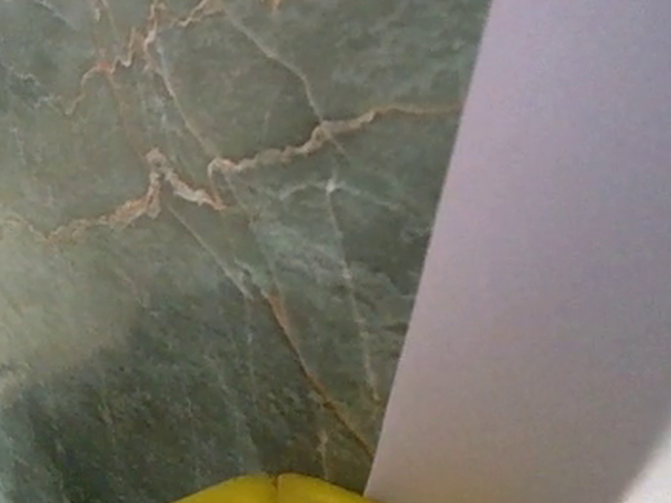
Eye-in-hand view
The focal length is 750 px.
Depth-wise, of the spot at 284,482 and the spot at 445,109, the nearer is the spot at 445,109.
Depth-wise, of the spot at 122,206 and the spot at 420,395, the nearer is the spot at 420,395.
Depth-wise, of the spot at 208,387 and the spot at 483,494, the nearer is the spot at 483,494.
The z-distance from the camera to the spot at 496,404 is 6.8 centimeters.
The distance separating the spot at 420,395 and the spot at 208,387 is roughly 3.6 centimeters.
